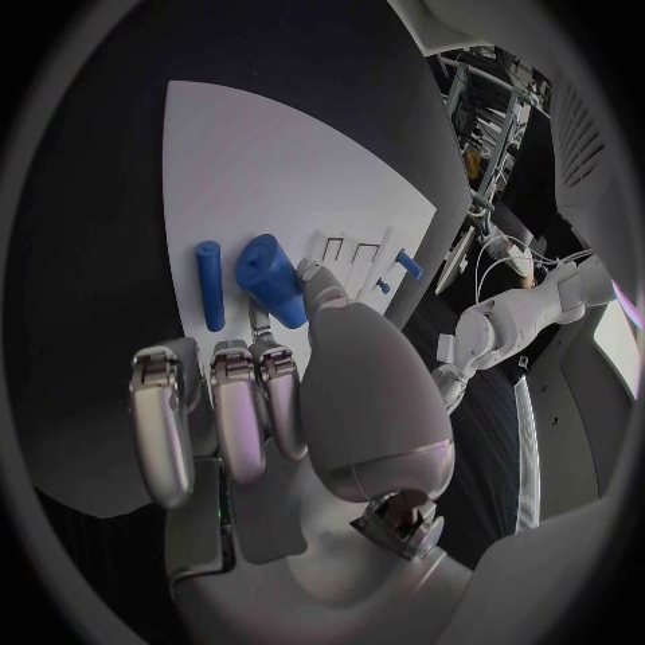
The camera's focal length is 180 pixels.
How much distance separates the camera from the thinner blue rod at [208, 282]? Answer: It's roughly 9.4 cm from the lens.
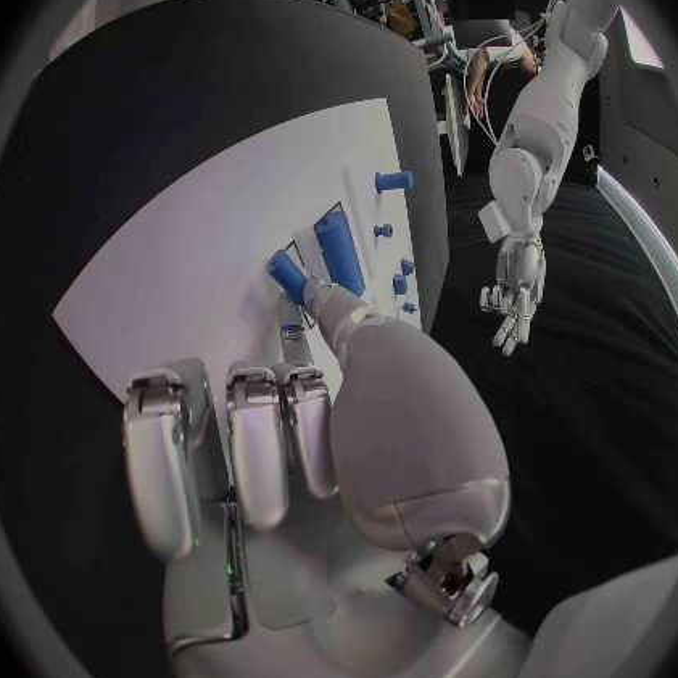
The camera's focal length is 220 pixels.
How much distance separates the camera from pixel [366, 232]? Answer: It's roughly 23.3 cm from the lens.
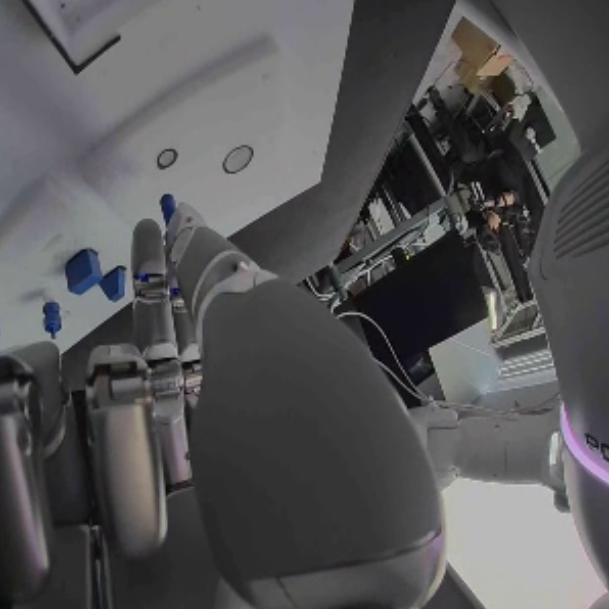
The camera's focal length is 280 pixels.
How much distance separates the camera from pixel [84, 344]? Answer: It's roughly 26.5 cm from the lens.
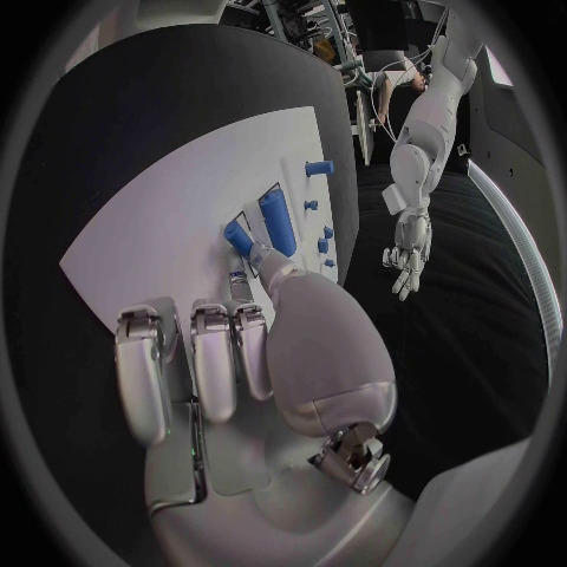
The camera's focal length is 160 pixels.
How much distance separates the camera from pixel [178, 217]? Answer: It's roughly 10.5 cm from the lens.
